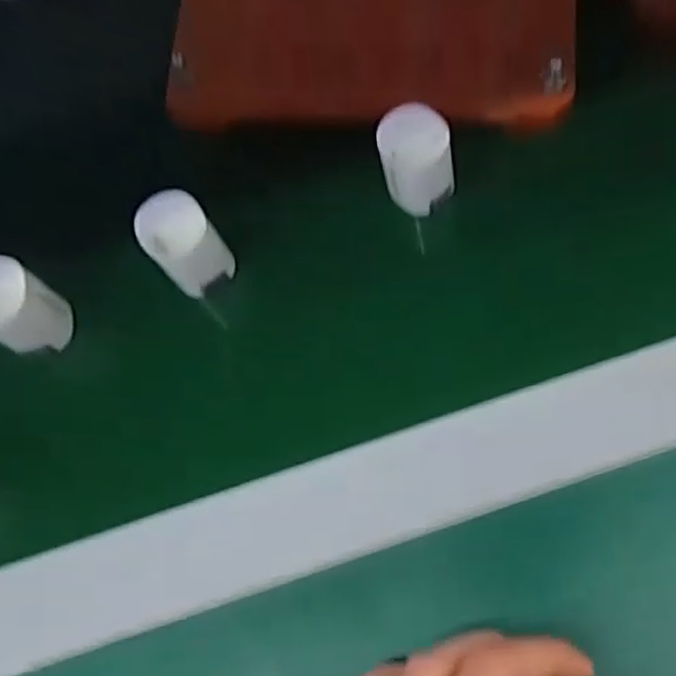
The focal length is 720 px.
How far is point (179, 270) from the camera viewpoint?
32.9 cm

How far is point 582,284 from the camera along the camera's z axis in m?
0.37

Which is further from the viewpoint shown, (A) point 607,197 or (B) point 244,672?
(A) point 607,197

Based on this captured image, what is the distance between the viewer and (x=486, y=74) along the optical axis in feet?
1.15

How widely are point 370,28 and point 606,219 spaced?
0.15 meters

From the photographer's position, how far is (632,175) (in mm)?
365

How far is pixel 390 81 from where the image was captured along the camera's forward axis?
1.185 ft

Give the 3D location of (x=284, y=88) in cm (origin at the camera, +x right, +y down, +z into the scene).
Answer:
(-2.3, -11.6, 36.5)

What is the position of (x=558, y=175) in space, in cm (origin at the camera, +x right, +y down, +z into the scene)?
(11.6, -8.4, 37.5)

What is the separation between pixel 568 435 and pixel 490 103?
0.16 metres

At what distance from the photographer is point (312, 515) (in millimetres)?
295

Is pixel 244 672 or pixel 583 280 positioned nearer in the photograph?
pixel 244 672

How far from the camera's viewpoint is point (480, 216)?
380 millimetres

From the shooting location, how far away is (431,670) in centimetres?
21.4

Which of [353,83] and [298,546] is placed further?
[353,83]

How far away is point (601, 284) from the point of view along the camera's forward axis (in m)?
0.37

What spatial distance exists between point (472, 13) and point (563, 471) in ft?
0.74

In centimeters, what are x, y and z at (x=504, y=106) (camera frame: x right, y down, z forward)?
(7.9, -10.7, 34.1)

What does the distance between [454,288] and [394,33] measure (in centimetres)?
12.6

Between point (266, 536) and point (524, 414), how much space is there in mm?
117

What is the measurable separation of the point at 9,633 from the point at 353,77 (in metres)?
0.28
